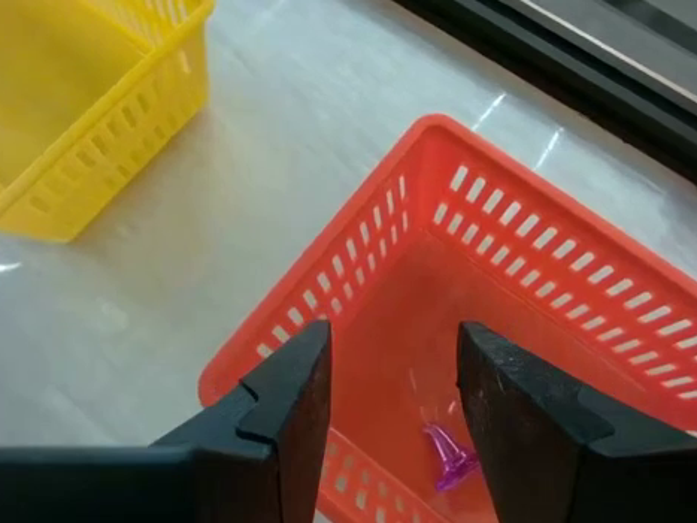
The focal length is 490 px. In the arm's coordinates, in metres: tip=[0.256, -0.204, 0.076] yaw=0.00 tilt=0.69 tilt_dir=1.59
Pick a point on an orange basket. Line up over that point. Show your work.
Orange basket: at (457, 241)
Spot straight below the gripper: (392, 384)
Error right in the image ≈ 0.027 m
Error up in the image ≈ 0.055 m
Image right, in the arm's axes = (cos(yaw), sin(yaw)) = (cos(0.00), sin(0.00)) = (1.000, 0.000)
Image up, in the arm's axes = (-sin(yaw), cos(yaw)) = (0.000, 1.000)
Move = error right × image right + error up × image up = 0.027 × (1.000, 0.000) + 0.055 × (0.000, 1.000) = (0.027, 0.055) m
New position = tip + move = (0.256, -0.204) + (0.027, 0.055) = (0.283, -0.149) m
Distance to move = √(0.027² + 0.055²) = 0.061 m
Lined up before moving (within 0.02 m)? 0.061 ≥ 0.02, so no
